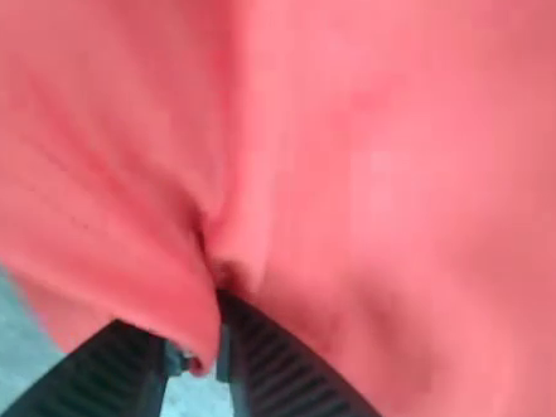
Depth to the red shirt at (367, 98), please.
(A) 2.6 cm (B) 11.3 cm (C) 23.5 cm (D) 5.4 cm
(B) 11.3 cm
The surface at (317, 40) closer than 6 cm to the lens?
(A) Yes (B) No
(B) No
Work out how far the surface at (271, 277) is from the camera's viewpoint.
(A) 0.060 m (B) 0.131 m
(B) 0.131 m
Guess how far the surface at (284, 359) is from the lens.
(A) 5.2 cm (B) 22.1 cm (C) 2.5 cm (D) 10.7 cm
(D) 10.7 cm
